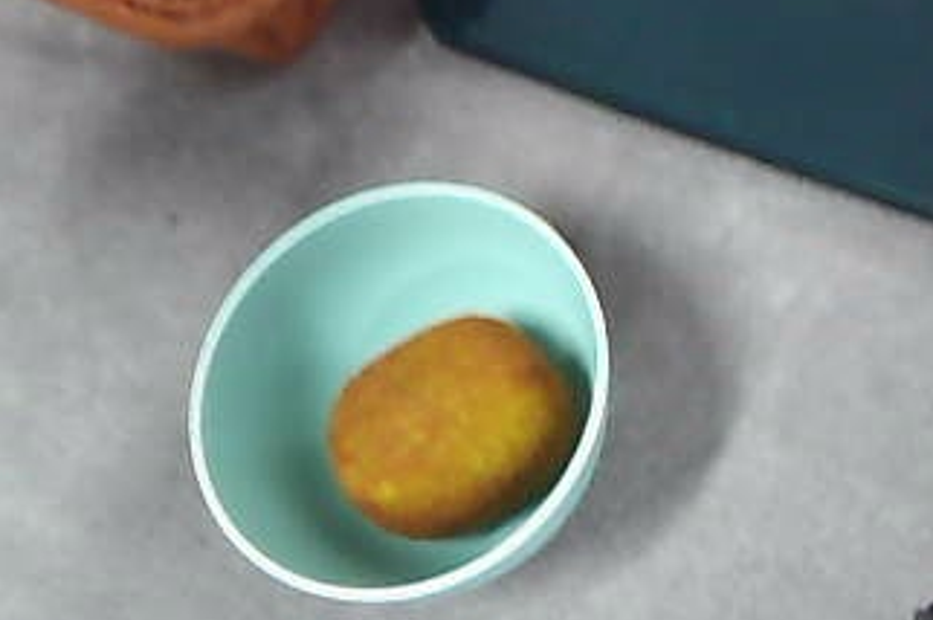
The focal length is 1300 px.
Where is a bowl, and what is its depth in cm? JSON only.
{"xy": [404, 256], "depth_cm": 39.3}
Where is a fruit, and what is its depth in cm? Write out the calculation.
Pixel: (456, 427)
Edge pixels: (352, 498), (552, 364)
Apparent size = sqrt((552 - 352)^2 + (498 - 364)^2) = 241 px
Physical size ≈ 6.6 cm
Distance from the camera = focal length * physical size / apparent size = 1300 * 6.6 / 241 = 35.6 cm
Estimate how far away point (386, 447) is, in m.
0.357
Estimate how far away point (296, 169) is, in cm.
45.8
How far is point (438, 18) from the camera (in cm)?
45.7
